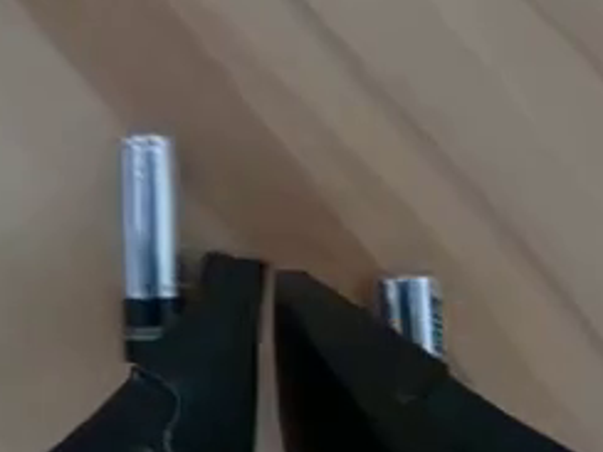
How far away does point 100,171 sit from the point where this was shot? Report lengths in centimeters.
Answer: About 17.8 cm
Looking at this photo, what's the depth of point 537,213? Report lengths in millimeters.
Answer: About 185 mm
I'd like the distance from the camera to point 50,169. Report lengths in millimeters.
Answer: About 177 mm
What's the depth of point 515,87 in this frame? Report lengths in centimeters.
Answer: About 18.4 cm
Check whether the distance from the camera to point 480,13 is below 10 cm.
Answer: No
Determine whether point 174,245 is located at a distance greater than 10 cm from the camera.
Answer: Yes
